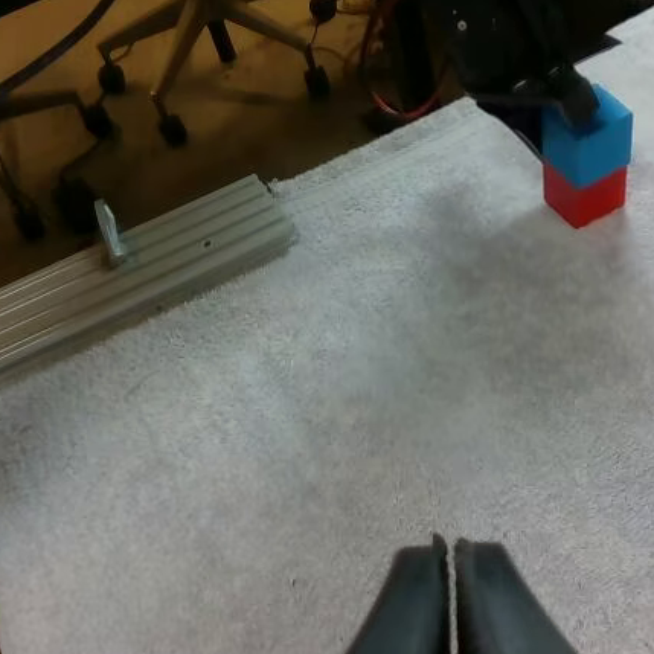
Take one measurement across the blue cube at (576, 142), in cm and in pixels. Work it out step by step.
Actual size ≈ 5.8 cm
Edge pixels: (545, 158), (631, 116)
Size in pixels = √((631 - 545)² + (158 - 116)²) = 96 px
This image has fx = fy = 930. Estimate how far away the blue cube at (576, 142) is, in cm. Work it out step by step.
Distance from the camera = focal length × actual size / size in pixels = 930 × 5.8 / 96 = 56.2 cm
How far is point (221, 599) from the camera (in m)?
0.466
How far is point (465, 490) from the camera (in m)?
0.482
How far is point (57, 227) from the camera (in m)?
2.010
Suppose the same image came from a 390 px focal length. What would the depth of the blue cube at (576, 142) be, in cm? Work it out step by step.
Distance from the camera = focal length × actual size / size in pixels = 390 × 5.8 / 96 = 23.6 cm
